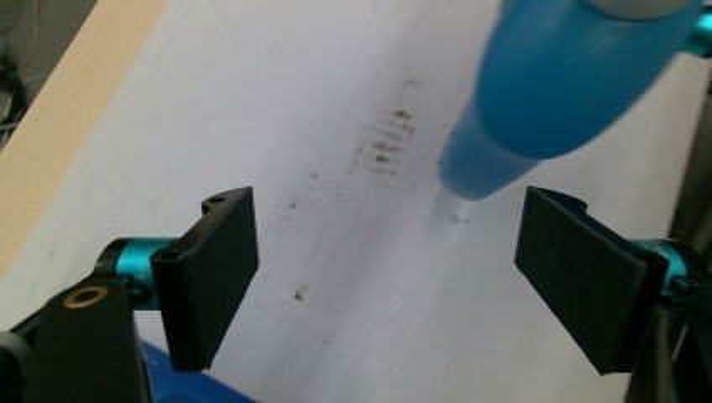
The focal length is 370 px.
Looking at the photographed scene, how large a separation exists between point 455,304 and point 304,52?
0.265m

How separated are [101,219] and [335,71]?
9.85 inches

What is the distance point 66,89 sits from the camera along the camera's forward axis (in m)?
0.375

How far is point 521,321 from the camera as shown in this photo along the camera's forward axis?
28.7 centimetres

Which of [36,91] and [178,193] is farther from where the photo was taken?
[36,91]

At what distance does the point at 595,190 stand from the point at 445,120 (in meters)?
0.139

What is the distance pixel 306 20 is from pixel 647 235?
35.7 centimetres

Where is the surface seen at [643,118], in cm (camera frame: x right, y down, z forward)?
(25.3, -7.3, 31.8)

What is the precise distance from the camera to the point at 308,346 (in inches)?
11.46

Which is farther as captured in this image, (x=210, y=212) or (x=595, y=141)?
(x=595, y=141)

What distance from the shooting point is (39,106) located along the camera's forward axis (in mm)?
373

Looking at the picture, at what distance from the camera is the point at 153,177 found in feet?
1.080

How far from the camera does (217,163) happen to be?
1.076ft

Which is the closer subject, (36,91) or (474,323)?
(474,323)

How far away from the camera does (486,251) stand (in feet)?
0.983

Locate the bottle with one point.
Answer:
[554,93]

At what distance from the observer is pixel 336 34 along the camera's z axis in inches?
13.74

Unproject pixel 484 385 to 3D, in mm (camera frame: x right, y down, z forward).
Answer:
(99, 141, 279)
